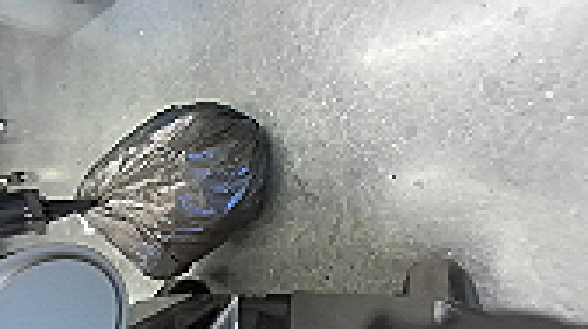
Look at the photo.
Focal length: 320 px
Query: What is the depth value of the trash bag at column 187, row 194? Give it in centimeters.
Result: The camera is 53.0 cm from the trash bag at column 187, row 194.
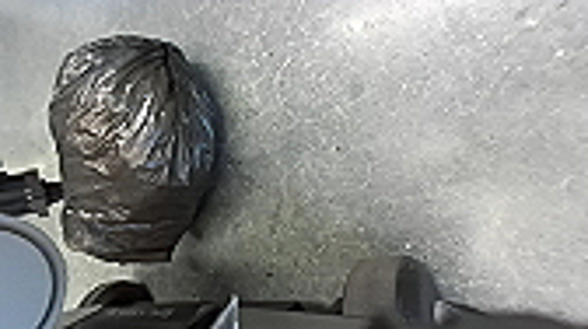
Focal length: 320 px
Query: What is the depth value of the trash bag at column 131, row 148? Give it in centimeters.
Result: The camera is 40.0 cm from the trash bag at column 131, row 148.
